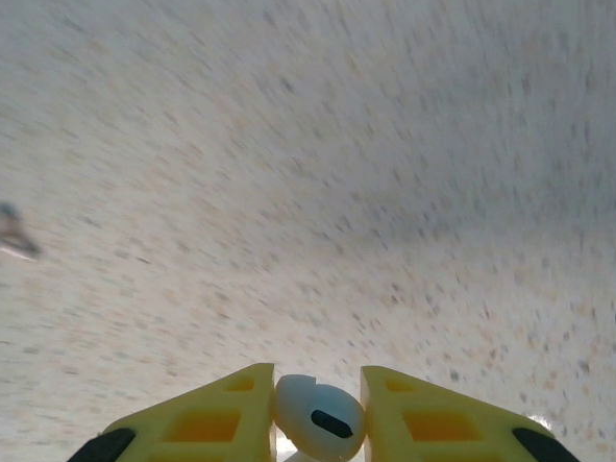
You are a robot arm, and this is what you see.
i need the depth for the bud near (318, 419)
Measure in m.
0.081 m
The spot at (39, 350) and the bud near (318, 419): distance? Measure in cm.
18.5 cm
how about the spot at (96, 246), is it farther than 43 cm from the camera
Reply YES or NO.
NO
